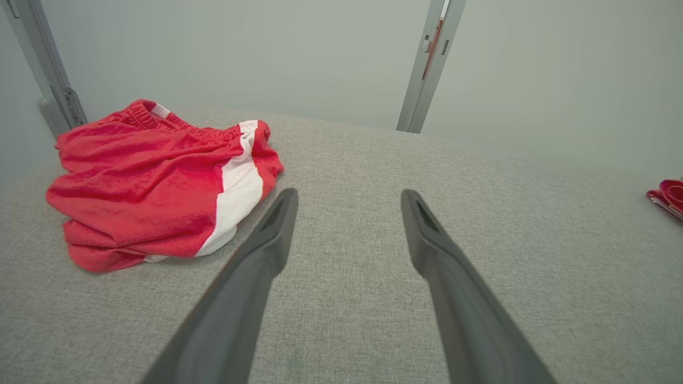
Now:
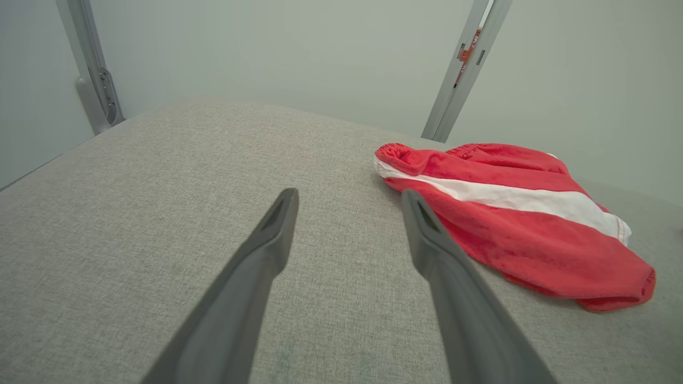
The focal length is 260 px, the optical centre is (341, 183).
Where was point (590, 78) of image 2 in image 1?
[550, 60]
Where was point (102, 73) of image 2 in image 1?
[67, 93]
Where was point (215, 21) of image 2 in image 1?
[178, 30]
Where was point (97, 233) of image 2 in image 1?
[62, 248]
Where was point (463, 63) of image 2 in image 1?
[429, 54]
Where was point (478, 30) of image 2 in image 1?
[440, 20]
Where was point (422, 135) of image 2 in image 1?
[397, 129]
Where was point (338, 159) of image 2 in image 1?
[307, 156]
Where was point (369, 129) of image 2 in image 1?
[339, 125]
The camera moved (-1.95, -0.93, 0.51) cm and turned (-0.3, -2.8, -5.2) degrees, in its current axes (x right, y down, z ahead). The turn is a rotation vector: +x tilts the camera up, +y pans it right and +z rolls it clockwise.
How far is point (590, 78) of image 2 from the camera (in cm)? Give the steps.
In image 1: (550, 60)
Lens distortion: too large to triangulate
Depth by eye ≈ 61.2 cm
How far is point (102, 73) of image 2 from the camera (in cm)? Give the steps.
In image 1: (67, 93)
Lens distortion: too large to triangulate
Depth by eye ≈ 75.0 cm
